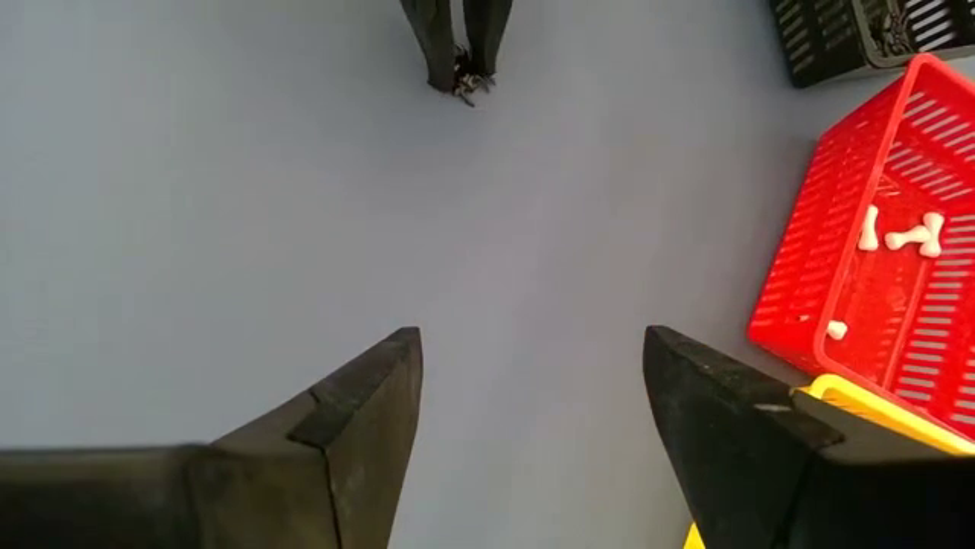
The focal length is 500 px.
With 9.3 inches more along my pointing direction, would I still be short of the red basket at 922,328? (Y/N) N.
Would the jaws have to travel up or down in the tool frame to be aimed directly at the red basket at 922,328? Down.
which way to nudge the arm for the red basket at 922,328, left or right Right.
